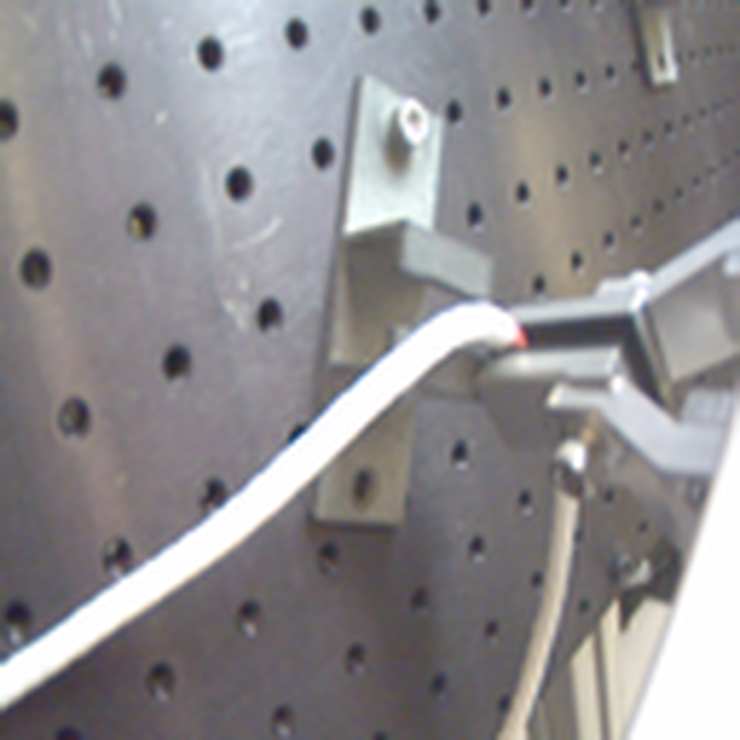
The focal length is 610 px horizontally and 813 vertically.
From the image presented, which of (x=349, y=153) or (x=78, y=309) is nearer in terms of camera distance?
(x=78, y=309)

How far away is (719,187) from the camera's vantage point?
11.97 inches

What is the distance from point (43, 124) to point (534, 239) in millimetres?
152

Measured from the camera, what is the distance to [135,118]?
0.120m

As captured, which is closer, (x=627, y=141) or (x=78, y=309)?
(x=78, y=309)

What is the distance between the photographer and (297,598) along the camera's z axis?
0.485ft

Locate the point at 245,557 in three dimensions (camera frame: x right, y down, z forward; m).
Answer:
(-0.031, 0.033, 0.139)

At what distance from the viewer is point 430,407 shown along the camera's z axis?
0.173 m

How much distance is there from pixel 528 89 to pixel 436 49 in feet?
0.142

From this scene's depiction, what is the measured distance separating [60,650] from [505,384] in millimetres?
98

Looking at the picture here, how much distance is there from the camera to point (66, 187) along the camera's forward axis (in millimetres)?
112

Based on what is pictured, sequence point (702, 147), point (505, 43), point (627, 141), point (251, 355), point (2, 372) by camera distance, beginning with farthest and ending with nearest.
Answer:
1. point (702, 147)
2. point (627, 141)
3. point (505, 43)
4. point (251, 355)
5. point (2, 372)

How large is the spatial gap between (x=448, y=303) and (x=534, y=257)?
1.68 inches

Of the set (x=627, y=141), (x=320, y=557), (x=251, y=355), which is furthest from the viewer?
(x=627, y=141)

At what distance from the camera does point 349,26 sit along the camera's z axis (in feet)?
0.500

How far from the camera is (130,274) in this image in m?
0.121

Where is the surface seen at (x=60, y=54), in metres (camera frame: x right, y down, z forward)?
(-0.066, -0.050, 0.110)

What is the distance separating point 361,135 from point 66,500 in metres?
0.097

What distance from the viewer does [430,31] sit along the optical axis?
17.0 cm

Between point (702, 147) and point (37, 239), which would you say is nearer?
point (37, 239)

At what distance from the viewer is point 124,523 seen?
0.121m

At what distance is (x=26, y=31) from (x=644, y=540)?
270 millimetres

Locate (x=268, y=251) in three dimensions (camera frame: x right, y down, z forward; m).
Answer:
(-0.025, -0.022, 0.141)
